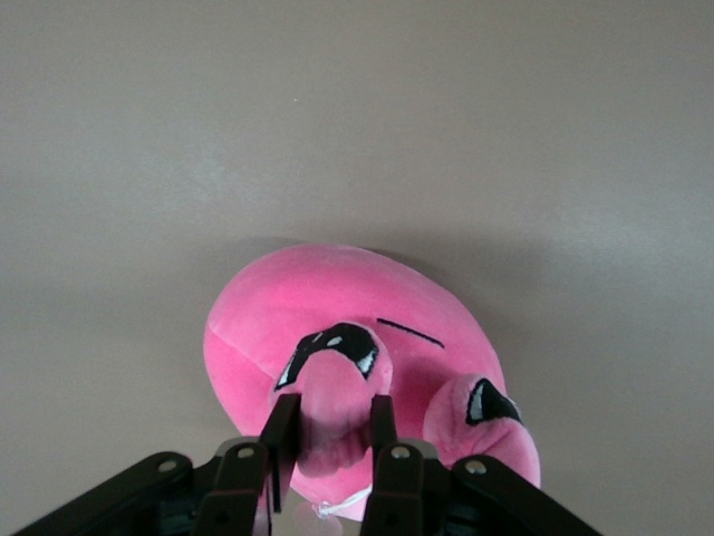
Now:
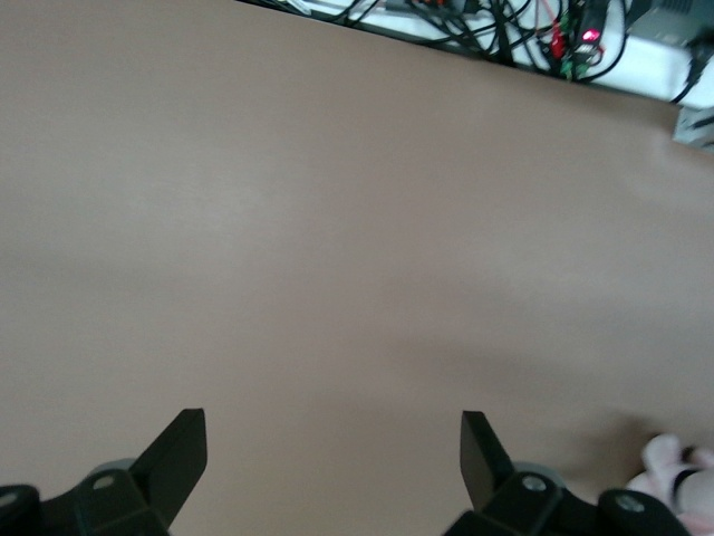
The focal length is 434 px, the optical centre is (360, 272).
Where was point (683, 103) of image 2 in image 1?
out of view
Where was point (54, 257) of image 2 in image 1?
[70, 268]
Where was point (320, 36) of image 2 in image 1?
out of view
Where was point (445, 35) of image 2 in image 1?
out of view
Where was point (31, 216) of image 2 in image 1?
[25, 201]
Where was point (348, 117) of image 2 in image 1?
out of view
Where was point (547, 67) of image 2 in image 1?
out of view
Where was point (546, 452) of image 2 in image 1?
out of view
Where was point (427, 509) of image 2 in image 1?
out of view
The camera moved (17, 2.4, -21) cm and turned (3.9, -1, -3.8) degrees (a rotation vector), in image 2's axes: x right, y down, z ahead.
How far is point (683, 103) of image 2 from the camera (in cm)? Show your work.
Match in image 1: out of view, so can't triangulate
Depth ≈ 52.9 cm
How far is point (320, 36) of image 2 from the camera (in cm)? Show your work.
Match in image 1: out of view, so can't triangulate
Depth ≈ 51.9 cm
